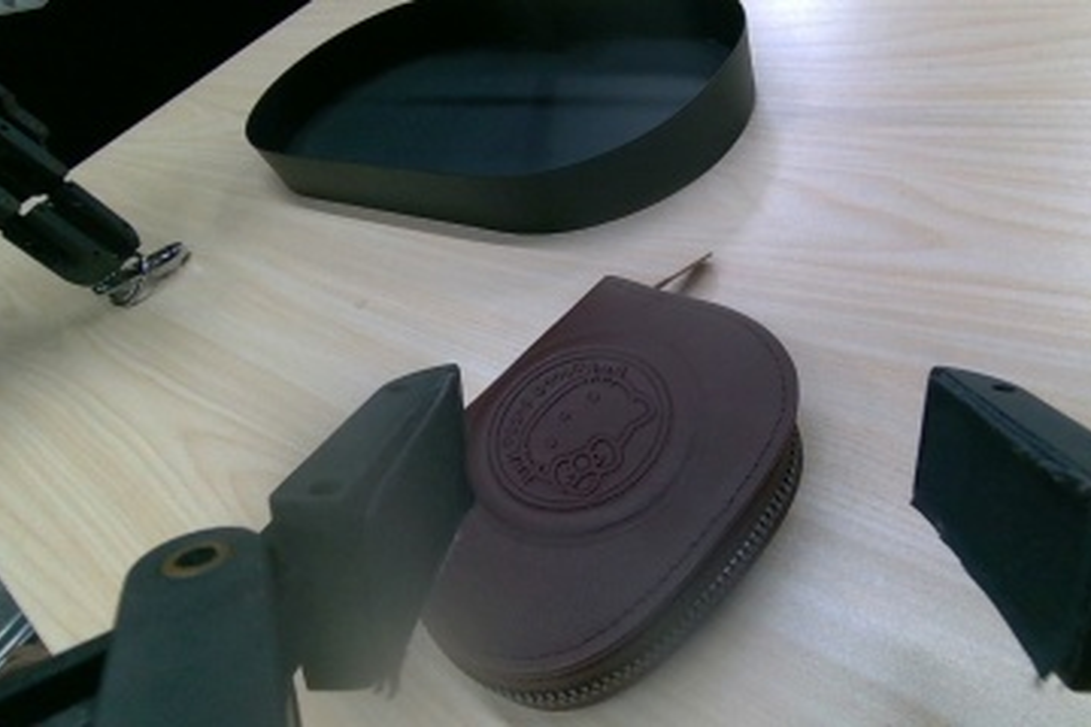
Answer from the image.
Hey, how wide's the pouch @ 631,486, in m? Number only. 0.105
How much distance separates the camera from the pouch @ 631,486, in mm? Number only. 151
